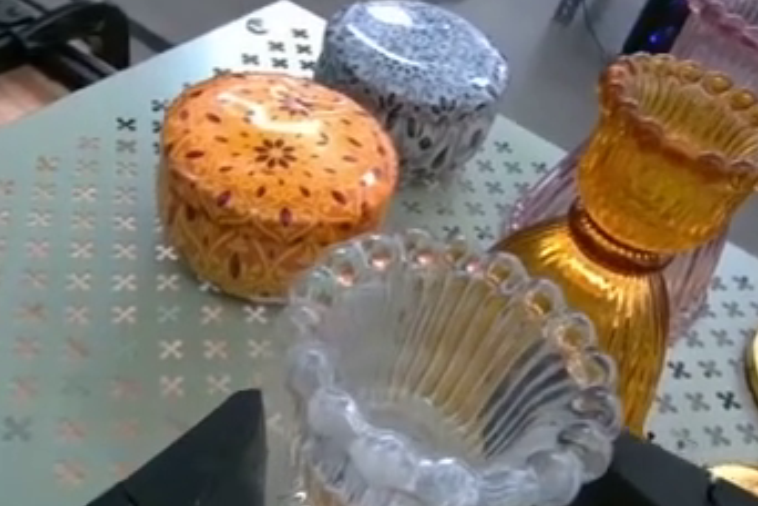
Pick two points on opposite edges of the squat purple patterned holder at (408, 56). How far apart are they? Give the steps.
Actual size ≈ 6.2 cm
Edges: (357, 5), (477, 150)
Size in pixels = sqrt((477 - 357)^2 + (150 - 5)^2) = 188 px
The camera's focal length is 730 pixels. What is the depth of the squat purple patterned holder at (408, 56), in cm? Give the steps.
Distance = focal length * actual size / size in pixels = 730 * 6.2 / 188 = 24.1 cm
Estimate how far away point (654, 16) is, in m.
2.584
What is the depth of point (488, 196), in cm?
25.3
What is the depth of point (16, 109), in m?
0.458
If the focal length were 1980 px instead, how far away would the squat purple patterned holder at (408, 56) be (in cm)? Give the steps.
Distance = focal length * actual size / size in pixels = 1980 * 6.2 / 188 = 65.3 cm
